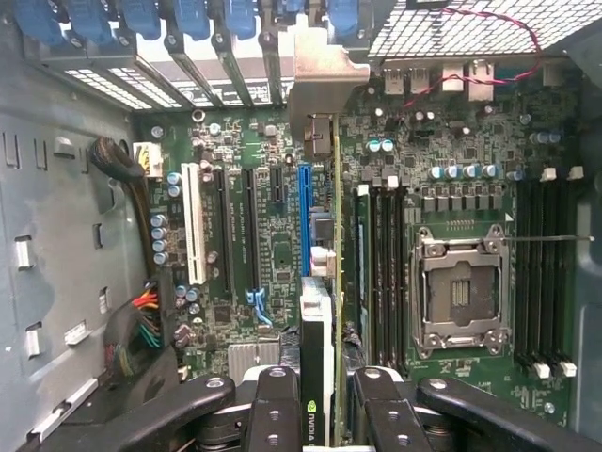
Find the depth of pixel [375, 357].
It's roughly 283 millimeters from the lens.

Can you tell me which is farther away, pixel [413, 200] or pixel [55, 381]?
Pixel [413, 200], by depth.

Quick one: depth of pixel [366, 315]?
Approximately 258 millimeters.

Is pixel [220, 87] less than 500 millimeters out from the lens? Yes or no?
yes

